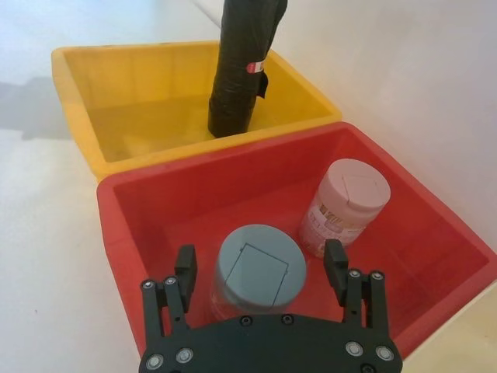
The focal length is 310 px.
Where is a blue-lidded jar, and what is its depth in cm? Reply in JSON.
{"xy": [255, 268], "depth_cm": 16.1}
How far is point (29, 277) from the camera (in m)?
0.22
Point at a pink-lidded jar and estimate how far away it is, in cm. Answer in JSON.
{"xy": [343, 203], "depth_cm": 21.5}
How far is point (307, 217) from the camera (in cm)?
25.3
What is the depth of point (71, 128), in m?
0.23
